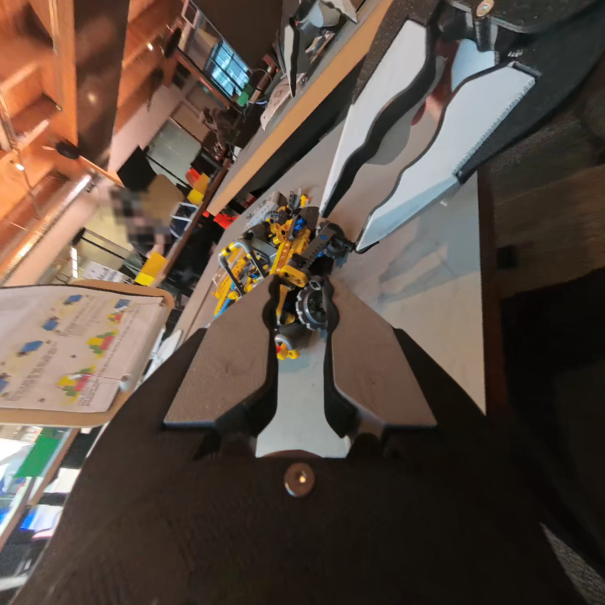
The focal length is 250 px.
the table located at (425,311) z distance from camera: 6 in
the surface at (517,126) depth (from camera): 4 in
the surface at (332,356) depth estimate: 3 in
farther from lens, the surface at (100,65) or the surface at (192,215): the surface at (100,65)
